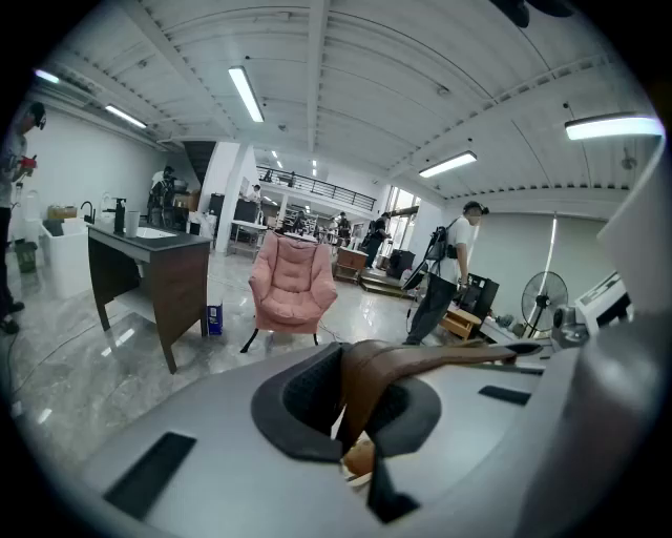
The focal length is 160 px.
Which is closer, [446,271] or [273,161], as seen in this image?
[446,271]

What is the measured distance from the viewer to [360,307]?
243.8cm

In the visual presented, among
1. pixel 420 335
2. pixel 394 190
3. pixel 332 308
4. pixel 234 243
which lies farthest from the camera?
pixel 394 190

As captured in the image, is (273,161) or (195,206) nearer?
(195,206)

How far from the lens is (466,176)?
2.27m

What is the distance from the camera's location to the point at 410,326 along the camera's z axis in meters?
2.16

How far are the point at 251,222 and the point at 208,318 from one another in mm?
2922

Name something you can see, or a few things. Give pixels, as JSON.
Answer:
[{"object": "strap", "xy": [420, 361]}]

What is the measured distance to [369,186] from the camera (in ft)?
17.03

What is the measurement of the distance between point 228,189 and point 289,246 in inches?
113.22

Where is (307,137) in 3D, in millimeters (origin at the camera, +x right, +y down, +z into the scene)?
(-609, -2677, 2673)

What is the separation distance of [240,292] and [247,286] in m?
0.22

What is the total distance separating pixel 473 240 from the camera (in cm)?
292.9

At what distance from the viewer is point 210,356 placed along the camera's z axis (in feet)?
2.68

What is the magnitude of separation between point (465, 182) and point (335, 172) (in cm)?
394.3

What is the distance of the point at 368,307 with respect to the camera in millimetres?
2521

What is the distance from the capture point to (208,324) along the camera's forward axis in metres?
0.97

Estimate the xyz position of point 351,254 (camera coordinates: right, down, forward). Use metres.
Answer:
(0.316, -0.287, 3.483)
